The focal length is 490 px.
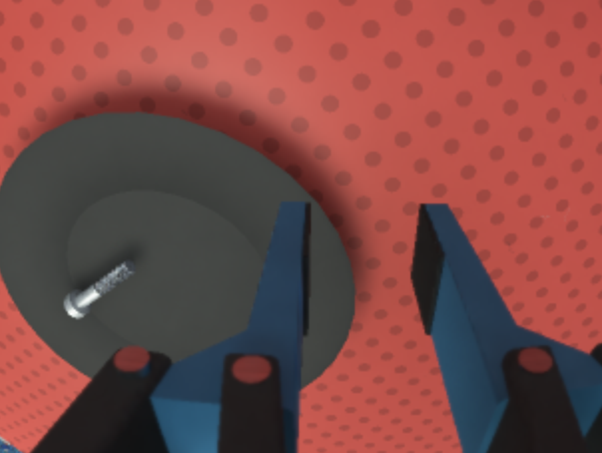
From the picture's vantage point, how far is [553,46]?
0.604 feet

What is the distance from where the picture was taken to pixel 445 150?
214 millimetres

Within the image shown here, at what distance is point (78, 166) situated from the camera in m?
0.214

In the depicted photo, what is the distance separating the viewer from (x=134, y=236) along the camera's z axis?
9.56 inches

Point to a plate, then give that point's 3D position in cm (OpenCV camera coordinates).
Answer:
(170, 232), at (-6.6, 0.4, 24.0)

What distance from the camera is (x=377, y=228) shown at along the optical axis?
0.238 meters

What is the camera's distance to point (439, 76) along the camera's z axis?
195 millimetres

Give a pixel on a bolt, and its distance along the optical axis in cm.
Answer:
(82, 300), 25.4 cm

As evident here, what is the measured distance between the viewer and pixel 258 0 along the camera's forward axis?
0.181m

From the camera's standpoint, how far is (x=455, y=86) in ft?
0.647
